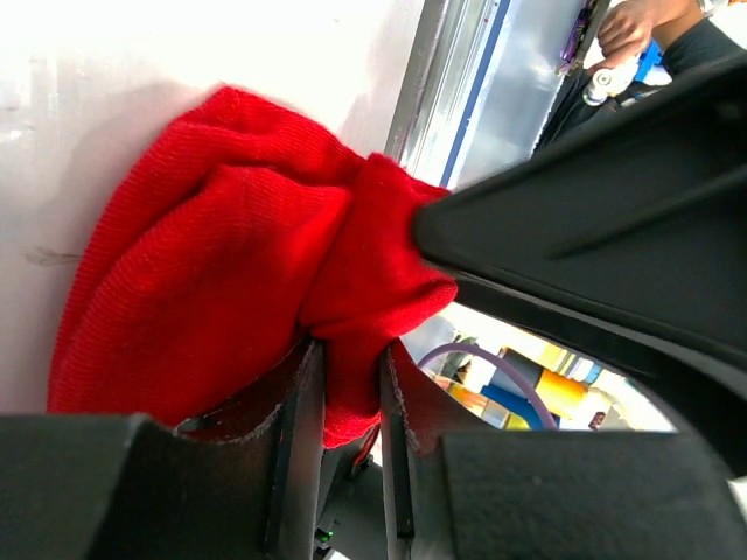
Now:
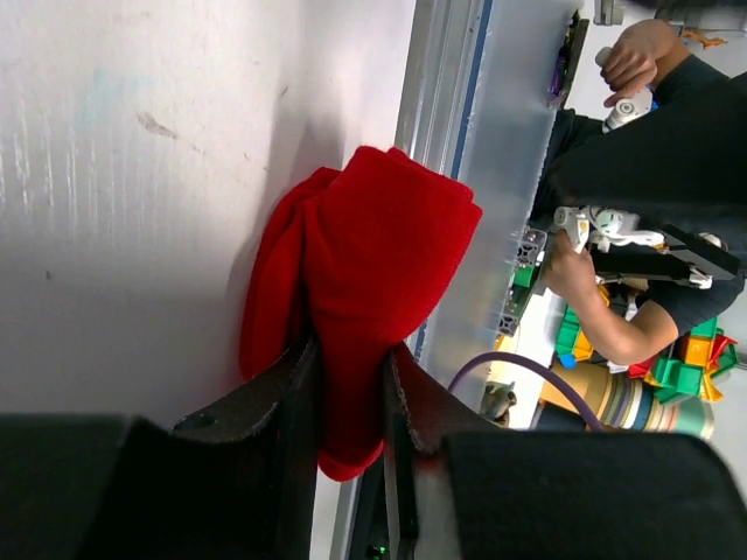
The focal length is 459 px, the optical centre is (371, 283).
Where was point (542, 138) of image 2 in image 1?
[546, 104]
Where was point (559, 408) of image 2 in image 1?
[519, 355]
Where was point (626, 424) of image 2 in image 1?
[579, 376]
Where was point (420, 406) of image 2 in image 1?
on the gripper
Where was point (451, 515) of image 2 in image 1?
on the gripper
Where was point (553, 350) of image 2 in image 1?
hidden
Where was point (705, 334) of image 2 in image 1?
hidden
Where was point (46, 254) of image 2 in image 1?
out of view
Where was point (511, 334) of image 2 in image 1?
hidden
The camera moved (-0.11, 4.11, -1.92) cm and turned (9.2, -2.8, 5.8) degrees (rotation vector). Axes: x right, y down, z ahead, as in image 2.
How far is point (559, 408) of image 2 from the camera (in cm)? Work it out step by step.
Same point in image 1: (519, 355)
Lens distortion: small
Without the rotation = (519, 355) rotated by (-9.2, 2.8, -5.8) degrees = (561, 417)
Parallax in y = 417 − 408 = 9 px, too small to triangulate
Depth ≈ 229.6 cm
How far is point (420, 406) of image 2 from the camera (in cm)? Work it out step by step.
Same point in image 1: it moves with the camera, so can't triangulate
Depth ≈ 8.4 cm
